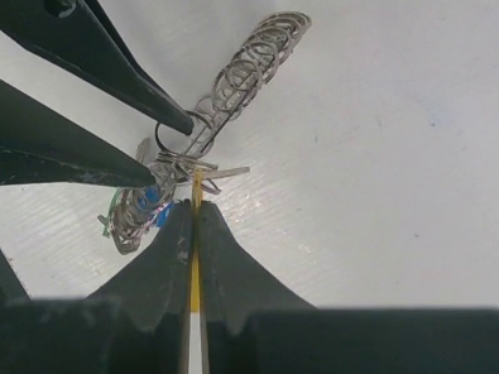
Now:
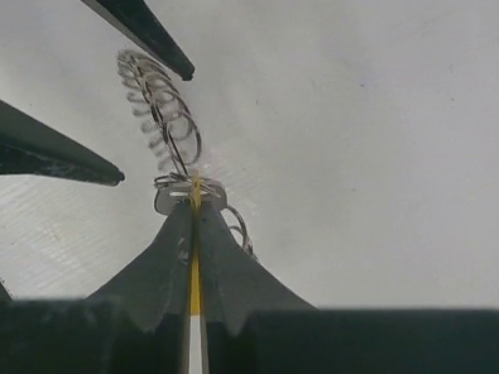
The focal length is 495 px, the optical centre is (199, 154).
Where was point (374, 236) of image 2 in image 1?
[436, 286]
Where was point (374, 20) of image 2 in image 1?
[450, 53]
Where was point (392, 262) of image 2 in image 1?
hidden
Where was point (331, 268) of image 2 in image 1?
hidden
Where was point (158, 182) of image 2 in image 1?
hidden
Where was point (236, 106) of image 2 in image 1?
[293, 143]
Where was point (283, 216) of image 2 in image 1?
[337, 261]
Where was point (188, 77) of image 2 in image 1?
moved
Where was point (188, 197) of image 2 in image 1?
on the gripper
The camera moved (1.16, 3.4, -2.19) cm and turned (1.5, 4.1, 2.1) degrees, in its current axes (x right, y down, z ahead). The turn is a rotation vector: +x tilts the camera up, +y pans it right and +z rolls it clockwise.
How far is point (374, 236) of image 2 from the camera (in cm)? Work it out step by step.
Match in image 1: (436, 286)
Lens distortion: small
Corrected for the turn = (436, 286) rotated by (-1.5, -4.1, -2.1) degrees = (400, 288)
Parallax in y = 288 - 236 = 52 px
Pixels from centre = 288 - 154 = 134 px
Depth = (focal length * move down - pixels from centre * move ahead) / parallax = (495 * 3.4 - 134 * (-2.19)) / 52 = (1683 - (-293.46)) / 52 = 1976.46 / 52 = 38.0 cm
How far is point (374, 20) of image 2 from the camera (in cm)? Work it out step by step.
Match in image 1: (450, 53)
Lens distortion: small
Corrected for the turn = (450, 53) rotated by (-1.5, -4.1, -2.1) degrees = (402, 61)
Parallax in y = 61 - 20 = 41 px
Pixels from centre = 61 - 154 = -93 px
Depth = (focal length * move down - pixels from centre * move ahead) / parallax = (495 * 3.4 - (-93) * (-2.19)) / 41 = (1683 - 203.67) / 41 = 1479.33 / 41 = 36.1 cm
